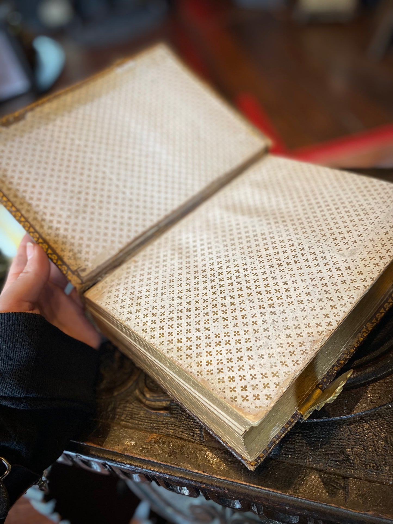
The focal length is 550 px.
1. Find the depth of the metal clasp latch at (x=324, y=395). Reply in plain English.
The camera sees the metal clasp latch at (x=324, y=395) at a depth of 12.2 inches.
